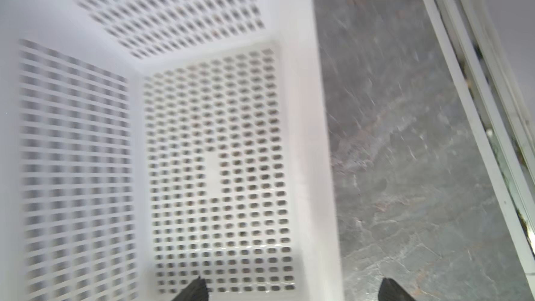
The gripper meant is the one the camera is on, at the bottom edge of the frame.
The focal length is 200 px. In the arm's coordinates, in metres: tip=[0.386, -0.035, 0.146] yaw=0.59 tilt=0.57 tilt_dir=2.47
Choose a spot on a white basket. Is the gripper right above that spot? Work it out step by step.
White basket: pixel (165, 152)
Going straight down, the gripper lands at: (311, 234)
Error right in the image ≈ -0.171 m
Error up in the image ≈ 0.084 m
Image right, in the arm's axes = (cos(yaw), sin(yaw)) = (cos(0.59), sin(0.59)) = (0.831, 0.556)
Image up, in the arm's axes = (-sin(yaw), cos(yaw)) = (-0.556, 0.831)
Move = error right × image right + error up × image up = -0.171 × (0.831, 0.556) + 0.084 × (-0.556, 0.831) = (-0.189, -0.025) m
Goal = tip + move = (0.386, -0.035) + (-0.189, -0.025) = (0.197, -0.060) m
Distance to move = √((-0.189)² + (-0.025)²) = 0.191 m
Lined up (within 0.02 m)? 0.191 ≥ 0.02, so no
